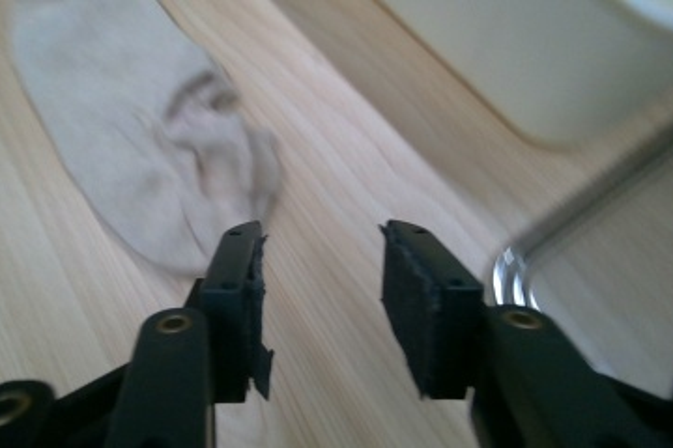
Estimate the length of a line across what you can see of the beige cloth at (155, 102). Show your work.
Real size ≈ 8.9 cm
Opposite edges: (66, 167), (211, 62)
Apparent size = √((211 - 66)² + (167 - 62)²) = 179 px
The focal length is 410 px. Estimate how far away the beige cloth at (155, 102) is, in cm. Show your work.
Distance = focal length · real size / apparent size = 410 · 8.9 / 179 = 20.4 cm
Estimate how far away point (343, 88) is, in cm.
19.9
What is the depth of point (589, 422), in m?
0.045
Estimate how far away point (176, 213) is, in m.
0.184
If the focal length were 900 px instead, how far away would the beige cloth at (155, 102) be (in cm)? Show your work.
Distance = focal length · real size / apparent size = 900 · 8.9 / 179 = 44.7 cm
